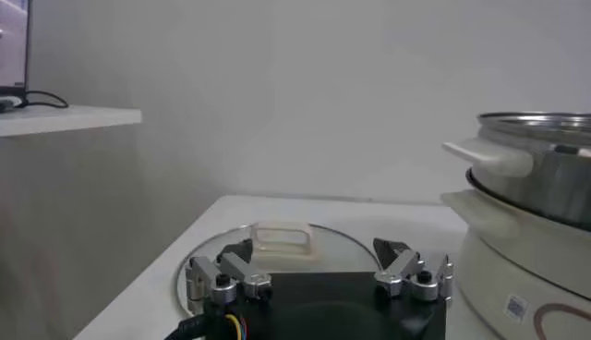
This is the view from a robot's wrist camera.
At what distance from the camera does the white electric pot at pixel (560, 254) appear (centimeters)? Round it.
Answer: 25cm.
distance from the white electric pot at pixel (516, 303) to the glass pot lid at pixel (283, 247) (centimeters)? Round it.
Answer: 28cm.
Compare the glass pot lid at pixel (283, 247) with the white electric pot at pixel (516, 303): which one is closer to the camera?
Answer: The white electric pot.
